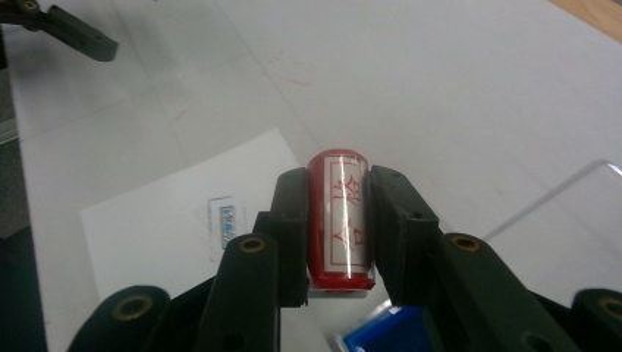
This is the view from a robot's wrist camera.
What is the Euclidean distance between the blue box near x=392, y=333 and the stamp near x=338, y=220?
It comes to 106 millimetres.
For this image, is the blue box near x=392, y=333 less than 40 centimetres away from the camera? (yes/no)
yes
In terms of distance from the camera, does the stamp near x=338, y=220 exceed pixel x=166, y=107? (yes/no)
no
